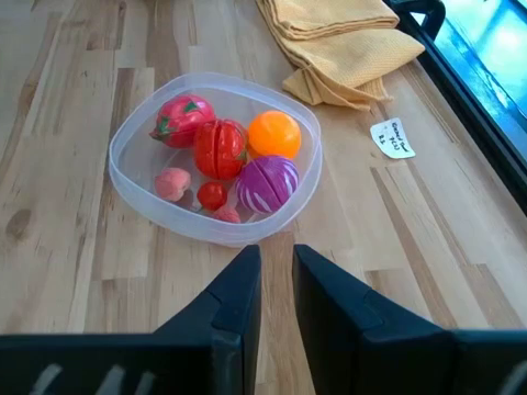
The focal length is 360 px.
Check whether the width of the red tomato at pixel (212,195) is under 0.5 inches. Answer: no
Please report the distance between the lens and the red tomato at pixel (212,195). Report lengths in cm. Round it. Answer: about 32 centimeters
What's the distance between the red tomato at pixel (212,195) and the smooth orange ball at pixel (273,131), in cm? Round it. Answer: about 8 centimeters
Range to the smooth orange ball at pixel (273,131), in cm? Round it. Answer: about 33 centimeters
